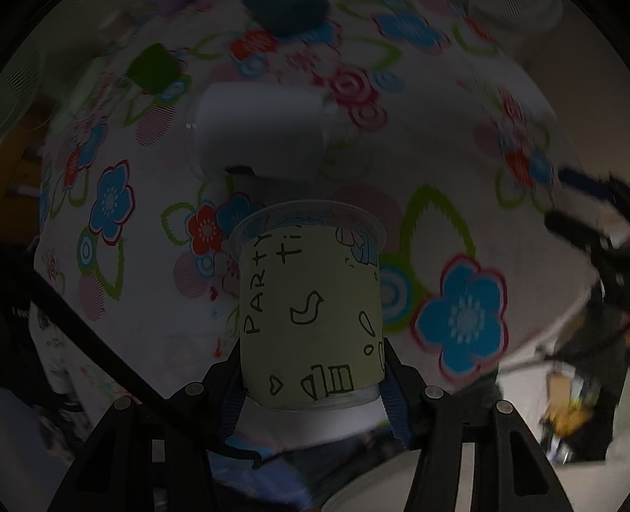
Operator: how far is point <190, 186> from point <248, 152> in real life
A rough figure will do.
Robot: approximately 9 cm
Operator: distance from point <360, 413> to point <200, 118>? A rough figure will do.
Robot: approximately 23 cm
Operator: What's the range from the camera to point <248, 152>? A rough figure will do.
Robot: approximately 13 cm
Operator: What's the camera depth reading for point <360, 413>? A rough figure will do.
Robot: approximately 16 cm
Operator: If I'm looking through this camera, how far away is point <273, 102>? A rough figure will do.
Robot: approximately 12 cm
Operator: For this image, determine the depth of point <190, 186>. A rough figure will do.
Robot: approximately 19 cm
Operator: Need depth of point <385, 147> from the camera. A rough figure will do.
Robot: approximately 17 cm
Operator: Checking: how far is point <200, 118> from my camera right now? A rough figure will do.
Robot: approximately 12 cm
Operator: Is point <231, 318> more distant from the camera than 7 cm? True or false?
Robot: true
